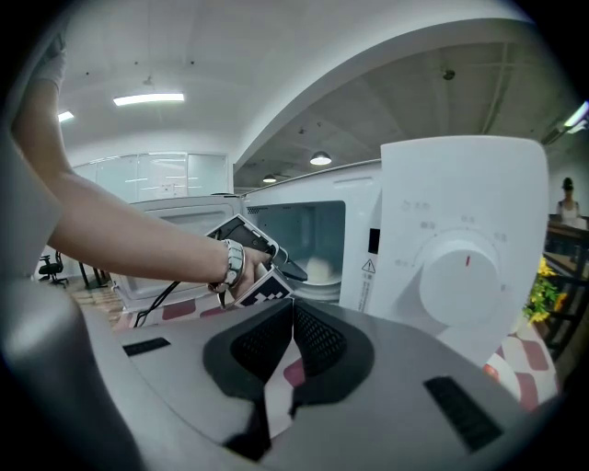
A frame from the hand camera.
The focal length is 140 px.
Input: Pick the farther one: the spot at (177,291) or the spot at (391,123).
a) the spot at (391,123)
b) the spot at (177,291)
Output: a
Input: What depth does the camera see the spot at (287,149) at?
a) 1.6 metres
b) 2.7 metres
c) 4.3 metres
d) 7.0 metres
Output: c
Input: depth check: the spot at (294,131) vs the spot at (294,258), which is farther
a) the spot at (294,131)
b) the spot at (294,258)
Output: a
